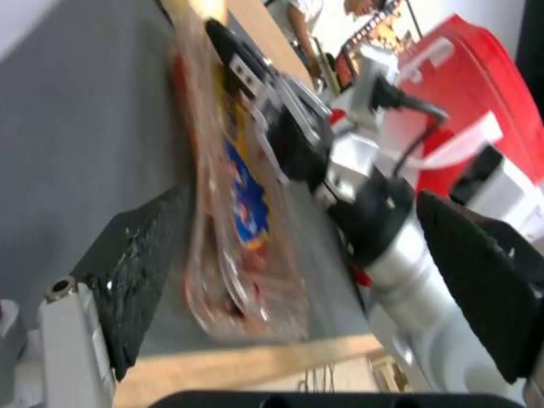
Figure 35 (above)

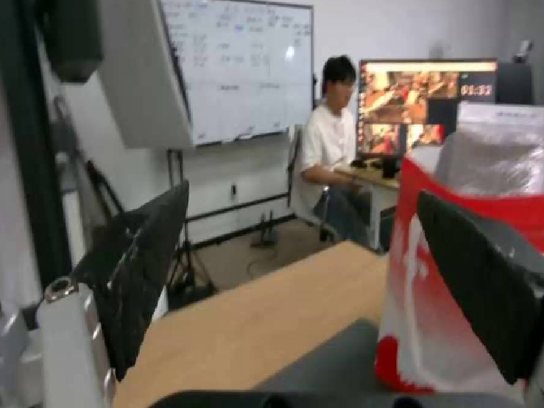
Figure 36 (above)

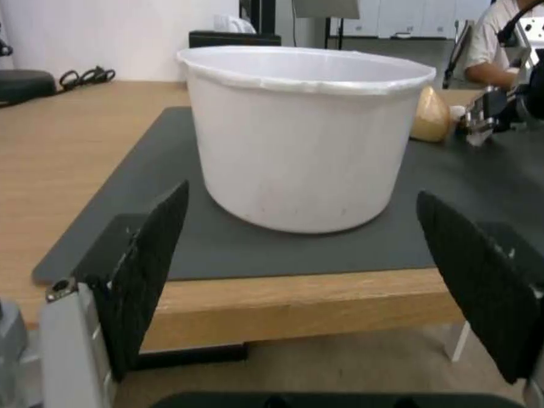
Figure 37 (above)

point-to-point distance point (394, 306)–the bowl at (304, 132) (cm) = 11
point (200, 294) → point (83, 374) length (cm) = 14
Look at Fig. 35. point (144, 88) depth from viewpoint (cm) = 20
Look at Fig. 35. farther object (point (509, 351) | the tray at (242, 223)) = tray at (242, 223)
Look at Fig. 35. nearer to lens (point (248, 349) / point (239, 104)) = point (248, 349)
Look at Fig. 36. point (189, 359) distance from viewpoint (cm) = 54
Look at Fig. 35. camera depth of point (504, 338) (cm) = 8
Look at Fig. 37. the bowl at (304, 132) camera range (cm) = 20
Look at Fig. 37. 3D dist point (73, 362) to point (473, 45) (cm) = 236
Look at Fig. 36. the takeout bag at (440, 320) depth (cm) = 32
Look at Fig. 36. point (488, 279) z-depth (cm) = 8
